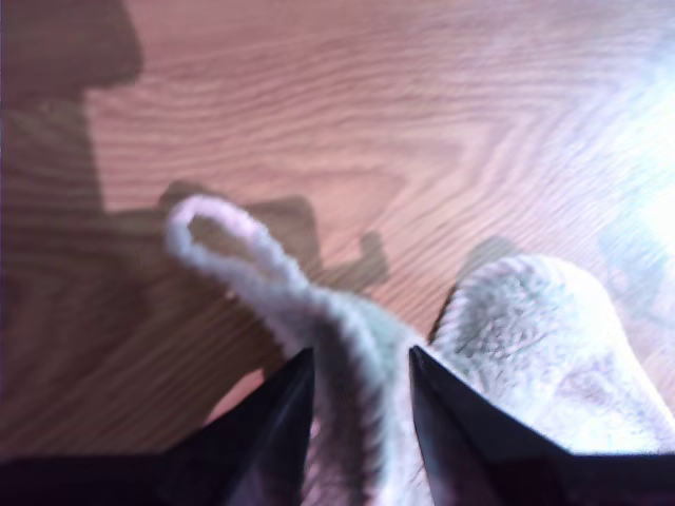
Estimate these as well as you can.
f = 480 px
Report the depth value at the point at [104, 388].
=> 129 millimetres
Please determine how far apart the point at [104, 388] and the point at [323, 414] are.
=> 61 millimetres
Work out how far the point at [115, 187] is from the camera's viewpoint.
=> 130 millimetres
